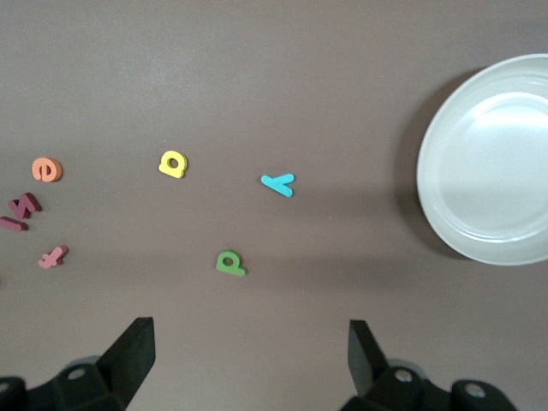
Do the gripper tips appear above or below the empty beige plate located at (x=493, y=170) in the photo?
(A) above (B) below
(B) below
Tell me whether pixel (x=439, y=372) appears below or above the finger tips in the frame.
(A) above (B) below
(B) below
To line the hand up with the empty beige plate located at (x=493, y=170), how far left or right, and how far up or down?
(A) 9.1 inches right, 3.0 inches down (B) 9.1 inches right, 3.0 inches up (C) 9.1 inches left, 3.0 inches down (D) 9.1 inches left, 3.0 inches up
(B) 9.1 inches right, 3.0 inches up
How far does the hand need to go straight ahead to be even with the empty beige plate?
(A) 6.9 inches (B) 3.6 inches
(A) 6.9 inches
